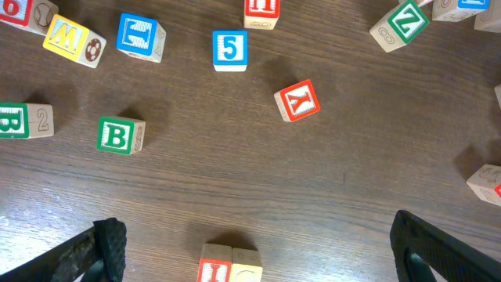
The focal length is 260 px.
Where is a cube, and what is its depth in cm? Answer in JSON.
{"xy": [230, 55], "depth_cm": 22.0}
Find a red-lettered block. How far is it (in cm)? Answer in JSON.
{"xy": [298, 104], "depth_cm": 22.8}
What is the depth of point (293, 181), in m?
0.267
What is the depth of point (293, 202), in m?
0.270
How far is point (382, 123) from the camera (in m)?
0.267
